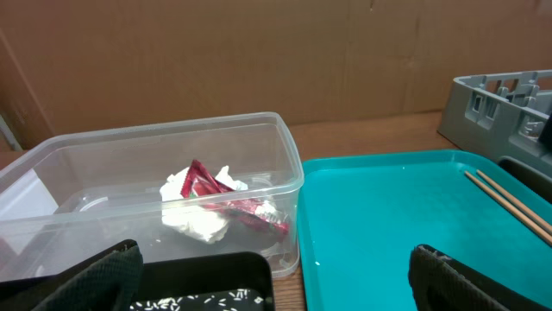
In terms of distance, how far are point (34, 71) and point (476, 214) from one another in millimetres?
785

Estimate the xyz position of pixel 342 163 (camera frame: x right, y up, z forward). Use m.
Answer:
(0.105, -0.012, 0.447)

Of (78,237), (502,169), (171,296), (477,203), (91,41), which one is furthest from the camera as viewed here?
(91,41)

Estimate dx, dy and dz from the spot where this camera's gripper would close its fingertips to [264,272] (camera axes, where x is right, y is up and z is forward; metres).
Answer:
(-0.010, -0.072, 0.159)

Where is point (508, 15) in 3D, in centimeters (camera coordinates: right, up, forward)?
(45.7, 27.8, 54.7)

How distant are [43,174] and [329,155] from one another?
1.358 feet

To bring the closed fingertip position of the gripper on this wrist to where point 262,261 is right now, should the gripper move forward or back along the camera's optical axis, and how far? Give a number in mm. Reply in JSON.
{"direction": "forward", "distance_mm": 156}

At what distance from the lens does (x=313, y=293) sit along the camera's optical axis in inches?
10.19

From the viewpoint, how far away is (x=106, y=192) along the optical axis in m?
0.414

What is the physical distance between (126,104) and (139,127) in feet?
0.810

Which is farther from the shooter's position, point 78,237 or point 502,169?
point 502,169

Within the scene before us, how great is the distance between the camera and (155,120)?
0.606 metres

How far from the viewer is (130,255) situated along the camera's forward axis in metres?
0.088

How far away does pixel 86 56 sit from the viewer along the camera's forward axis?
20.98 inches

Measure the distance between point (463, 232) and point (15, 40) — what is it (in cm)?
78.5

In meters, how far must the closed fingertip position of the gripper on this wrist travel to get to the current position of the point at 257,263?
0.174

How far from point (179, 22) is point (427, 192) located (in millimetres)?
502

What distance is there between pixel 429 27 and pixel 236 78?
1.289ft

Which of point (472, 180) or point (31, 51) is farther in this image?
point (31, 51)

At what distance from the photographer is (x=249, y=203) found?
9.70 inches

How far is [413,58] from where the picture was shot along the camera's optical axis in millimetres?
573

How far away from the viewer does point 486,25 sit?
554 millimetres

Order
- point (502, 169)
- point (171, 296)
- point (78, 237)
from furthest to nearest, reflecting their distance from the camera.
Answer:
1. point (502, 169)
2. point (171, 296)
3. point (78, 237)

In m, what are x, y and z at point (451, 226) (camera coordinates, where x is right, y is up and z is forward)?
(0.205, -0.083, 0.325)

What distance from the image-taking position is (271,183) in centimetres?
41.9

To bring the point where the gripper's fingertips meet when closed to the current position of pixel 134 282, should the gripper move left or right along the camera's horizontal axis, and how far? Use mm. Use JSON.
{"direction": "left", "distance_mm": 46}

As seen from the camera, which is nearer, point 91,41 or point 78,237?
point 78,237
